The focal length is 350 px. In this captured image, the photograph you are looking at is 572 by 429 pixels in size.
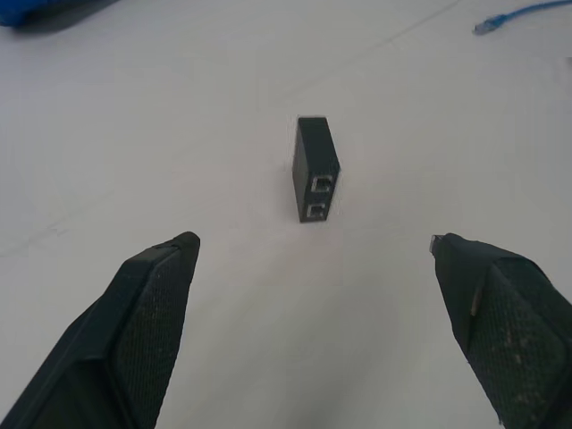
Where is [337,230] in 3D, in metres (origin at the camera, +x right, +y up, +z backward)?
(0.033, -0.009, -0.225)

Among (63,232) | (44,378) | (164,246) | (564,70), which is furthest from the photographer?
(564,70)

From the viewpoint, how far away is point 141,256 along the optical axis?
0.078m

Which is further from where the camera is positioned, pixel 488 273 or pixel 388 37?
pixel 388 37

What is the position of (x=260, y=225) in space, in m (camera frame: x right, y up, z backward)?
(-0.016, -0.006, -0.228)

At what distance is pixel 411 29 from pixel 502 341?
0.384 meters

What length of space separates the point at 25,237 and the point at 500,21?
1.556ft

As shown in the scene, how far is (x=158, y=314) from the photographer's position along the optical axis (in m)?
0.072

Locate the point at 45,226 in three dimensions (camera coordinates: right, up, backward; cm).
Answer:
(-15.4, -0.7, -22.2)

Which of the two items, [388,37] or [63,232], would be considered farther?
[388,37]

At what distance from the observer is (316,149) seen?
199 millimetres

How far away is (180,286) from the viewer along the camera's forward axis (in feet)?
0.285

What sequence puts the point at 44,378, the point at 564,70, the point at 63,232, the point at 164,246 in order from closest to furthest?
the point at 44,378
the point at 164,246
the point at 63,232
the point at 564,70

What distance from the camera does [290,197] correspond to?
0.792ft

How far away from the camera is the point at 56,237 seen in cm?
21.8

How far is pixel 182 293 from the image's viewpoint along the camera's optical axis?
0.292 ft

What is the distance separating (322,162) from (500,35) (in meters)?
0.308

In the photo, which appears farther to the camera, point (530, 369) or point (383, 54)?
point (383, 54)

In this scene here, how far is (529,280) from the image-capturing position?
0.067 metres

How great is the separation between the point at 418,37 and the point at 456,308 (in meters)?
0.357

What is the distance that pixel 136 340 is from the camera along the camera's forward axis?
0.205ft
